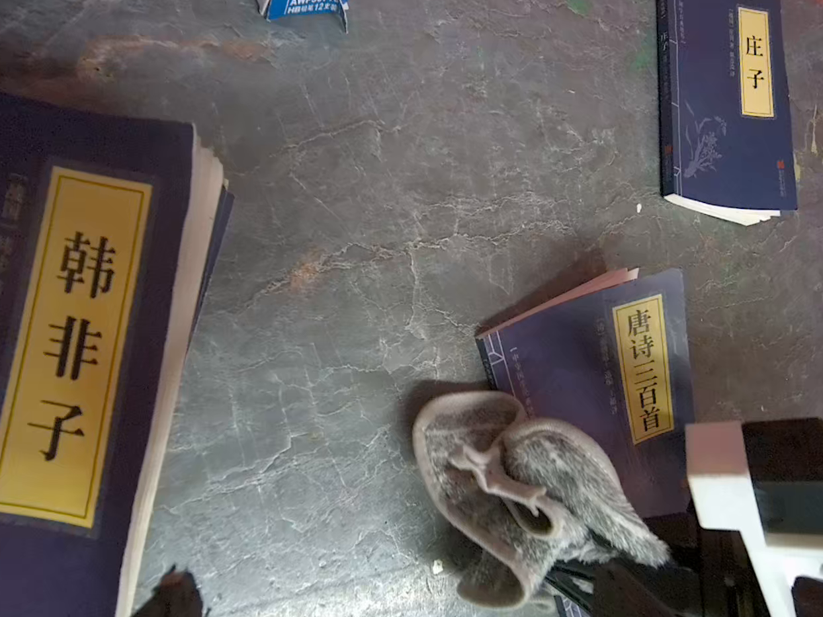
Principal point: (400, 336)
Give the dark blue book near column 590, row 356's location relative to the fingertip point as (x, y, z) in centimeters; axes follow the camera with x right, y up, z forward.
12.2, 4.0, 18.8
